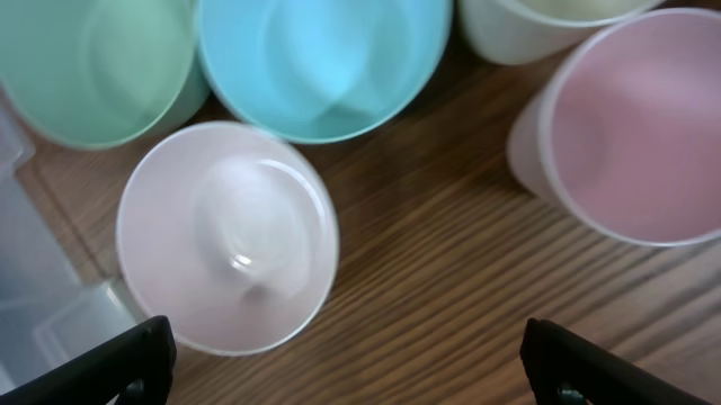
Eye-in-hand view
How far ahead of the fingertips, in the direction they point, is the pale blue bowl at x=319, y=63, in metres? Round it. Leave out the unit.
0.16
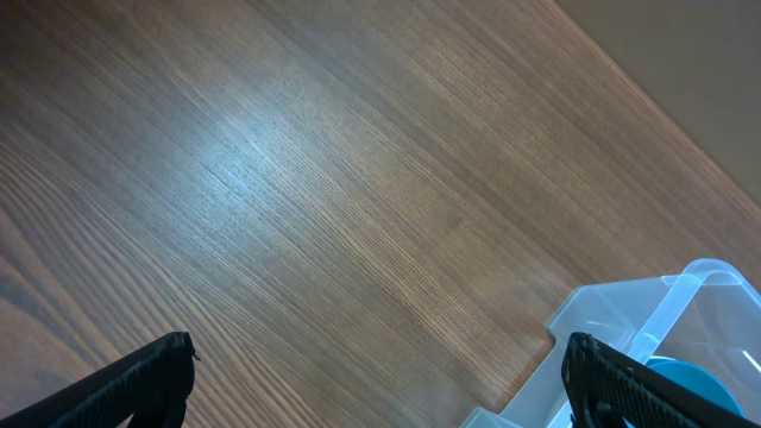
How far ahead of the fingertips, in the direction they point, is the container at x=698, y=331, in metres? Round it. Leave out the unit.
0.18
